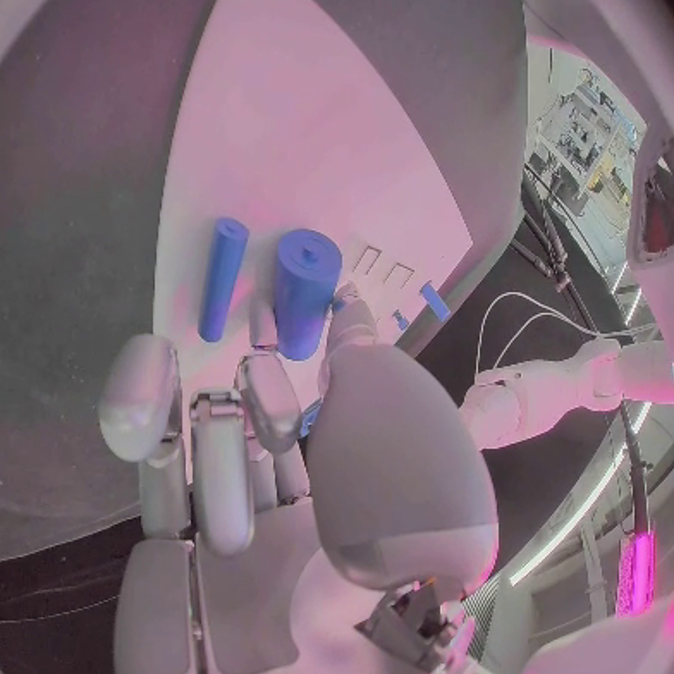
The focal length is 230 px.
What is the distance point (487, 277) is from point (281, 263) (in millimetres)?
789

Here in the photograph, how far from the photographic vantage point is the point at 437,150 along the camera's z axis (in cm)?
14.4

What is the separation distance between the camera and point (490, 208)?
11.48 inches

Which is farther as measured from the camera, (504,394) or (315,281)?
(504,394)

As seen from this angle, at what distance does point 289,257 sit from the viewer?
0.104 metres

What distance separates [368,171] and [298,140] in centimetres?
5.0

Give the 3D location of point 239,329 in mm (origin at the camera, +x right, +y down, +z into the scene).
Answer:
(-61, -5, 138)

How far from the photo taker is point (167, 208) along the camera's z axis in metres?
0.068

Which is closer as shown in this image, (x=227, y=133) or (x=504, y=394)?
(x=227, y=133)

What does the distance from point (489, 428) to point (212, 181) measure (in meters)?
0.428

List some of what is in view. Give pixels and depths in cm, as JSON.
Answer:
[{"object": "thin blue rod", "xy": [222, 279], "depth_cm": 9.3}, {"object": "thick blue cylinder", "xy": [305, 289], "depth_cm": 10.5}]

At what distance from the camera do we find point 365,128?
100mm

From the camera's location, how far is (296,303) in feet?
0.362

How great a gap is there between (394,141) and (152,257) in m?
0.134

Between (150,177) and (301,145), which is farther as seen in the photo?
(301,145)

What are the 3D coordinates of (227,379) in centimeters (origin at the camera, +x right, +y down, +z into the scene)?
(-8.4, 2.5, 16.4)

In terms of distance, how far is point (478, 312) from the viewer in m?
0.699

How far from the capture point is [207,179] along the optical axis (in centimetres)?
7.2
